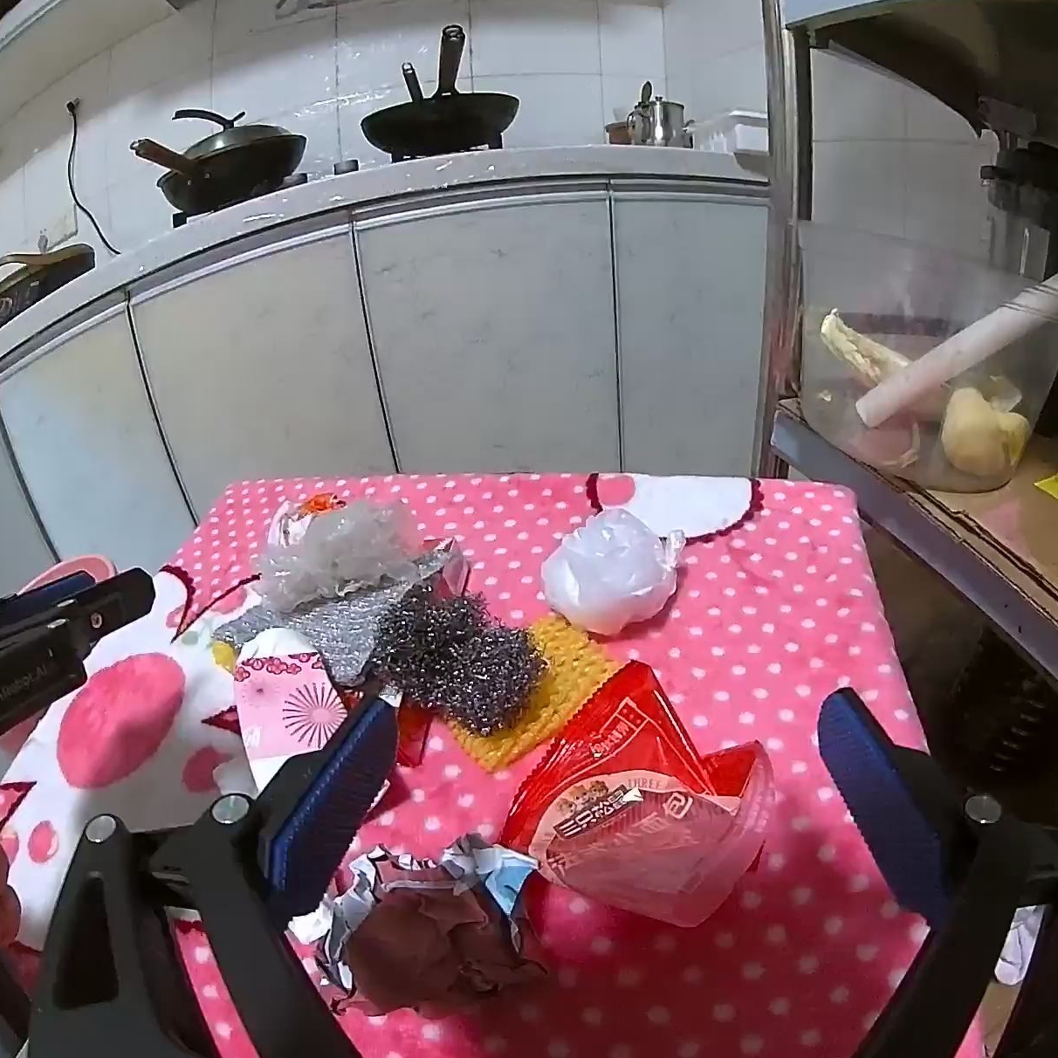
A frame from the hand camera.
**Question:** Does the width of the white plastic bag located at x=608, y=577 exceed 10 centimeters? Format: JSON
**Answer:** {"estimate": false}

